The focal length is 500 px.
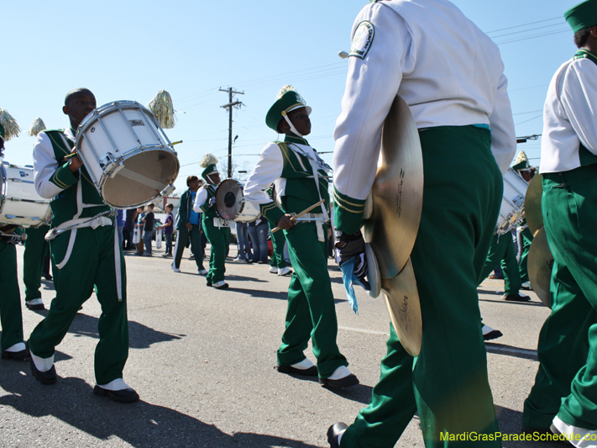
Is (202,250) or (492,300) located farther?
(202,250)

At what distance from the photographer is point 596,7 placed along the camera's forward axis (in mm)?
2792

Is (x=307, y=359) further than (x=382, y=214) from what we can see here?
Yes

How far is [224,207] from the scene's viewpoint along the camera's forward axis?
1027 centimetres

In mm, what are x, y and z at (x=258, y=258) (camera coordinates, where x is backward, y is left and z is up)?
(-15864, 1261, -1080)

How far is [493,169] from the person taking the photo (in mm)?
1810

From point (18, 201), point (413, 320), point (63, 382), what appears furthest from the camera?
point (18, 201)

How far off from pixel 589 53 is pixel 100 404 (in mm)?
3639

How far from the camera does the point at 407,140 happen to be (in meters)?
1.65

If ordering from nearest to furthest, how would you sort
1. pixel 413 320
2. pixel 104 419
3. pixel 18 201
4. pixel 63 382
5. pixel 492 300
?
pixel 413 320, pixel 104 419, pixel 63 382, pixel 18 201, pixel 492 300

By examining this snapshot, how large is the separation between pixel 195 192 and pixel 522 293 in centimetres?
763

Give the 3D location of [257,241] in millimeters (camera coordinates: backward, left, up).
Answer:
(-15668, 1272, -546)

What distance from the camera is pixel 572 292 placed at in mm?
2819

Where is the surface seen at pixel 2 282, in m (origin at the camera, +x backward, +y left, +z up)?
(-4.61, 2.67, -0.53)

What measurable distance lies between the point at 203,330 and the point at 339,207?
153 inches

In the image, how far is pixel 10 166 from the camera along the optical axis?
5.76 meters

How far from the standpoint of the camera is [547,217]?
112 inches

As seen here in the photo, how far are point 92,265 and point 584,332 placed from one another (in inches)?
122

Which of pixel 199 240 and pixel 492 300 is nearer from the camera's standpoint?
pixel 492 300

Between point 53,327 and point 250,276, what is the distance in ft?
24.8

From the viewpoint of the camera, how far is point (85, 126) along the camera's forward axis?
131 inches

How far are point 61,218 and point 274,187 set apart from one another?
1772mm

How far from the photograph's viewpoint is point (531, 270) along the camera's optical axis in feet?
10.9
